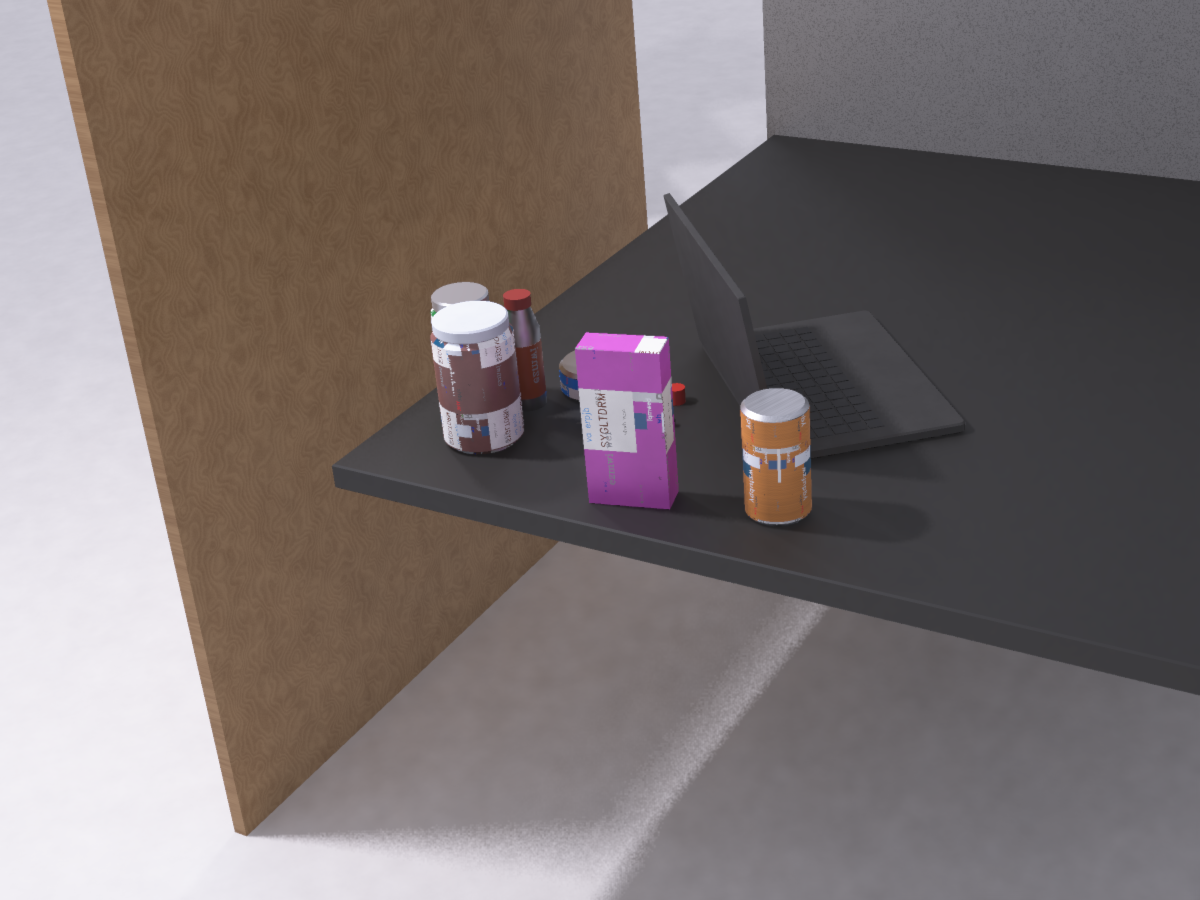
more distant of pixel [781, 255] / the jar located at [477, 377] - pixel [781, 255]
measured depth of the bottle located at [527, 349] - 6.5 ft
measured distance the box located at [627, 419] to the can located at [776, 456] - 0.5 ft
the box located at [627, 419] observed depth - 5.8 ft
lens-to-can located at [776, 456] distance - 5.6 ft
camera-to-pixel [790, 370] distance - 6.6 ft
